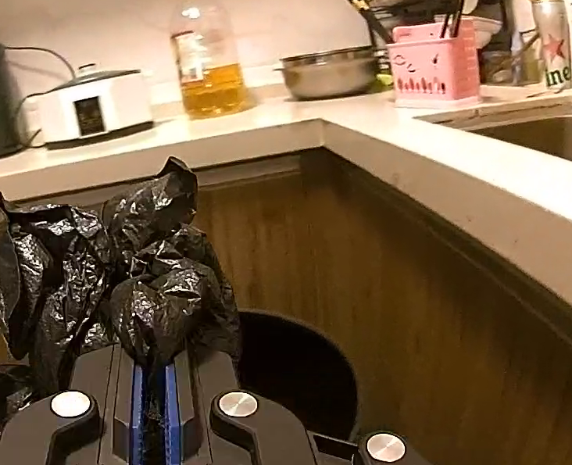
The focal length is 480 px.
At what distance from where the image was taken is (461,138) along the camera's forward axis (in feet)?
1.574

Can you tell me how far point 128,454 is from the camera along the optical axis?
74 millimetres

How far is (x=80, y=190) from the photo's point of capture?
2.459 feet

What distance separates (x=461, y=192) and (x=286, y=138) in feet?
1.495

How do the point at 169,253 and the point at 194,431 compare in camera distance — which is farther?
the point at 169,253

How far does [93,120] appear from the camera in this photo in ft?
3.044

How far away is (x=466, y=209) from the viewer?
0.354 m

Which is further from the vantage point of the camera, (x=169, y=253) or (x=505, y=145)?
(x=505, y=145)

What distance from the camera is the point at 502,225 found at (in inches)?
12.04

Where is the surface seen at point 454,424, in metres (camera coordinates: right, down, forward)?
(0.194, 0.205, 0.467)

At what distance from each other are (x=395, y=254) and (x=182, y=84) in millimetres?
697

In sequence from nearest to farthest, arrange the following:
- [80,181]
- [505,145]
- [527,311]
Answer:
[527,311] < [505,145] < [80,181]

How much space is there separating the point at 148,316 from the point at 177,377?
0.016m

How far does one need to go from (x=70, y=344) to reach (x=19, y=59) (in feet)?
4.325

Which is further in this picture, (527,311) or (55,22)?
(55,22)

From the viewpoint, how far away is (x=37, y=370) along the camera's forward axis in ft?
0.361

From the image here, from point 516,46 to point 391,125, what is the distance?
0.532m

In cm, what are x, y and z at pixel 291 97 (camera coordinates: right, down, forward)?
(2.3, -36.6, 127.2)

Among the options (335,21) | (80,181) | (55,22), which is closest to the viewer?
(80,181)

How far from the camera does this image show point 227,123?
2.890 feet

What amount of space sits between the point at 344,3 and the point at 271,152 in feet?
2.451

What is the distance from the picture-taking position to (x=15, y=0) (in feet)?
3.511

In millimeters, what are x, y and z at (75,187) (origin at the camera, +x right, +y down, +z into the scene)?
(-349, -75, 735)
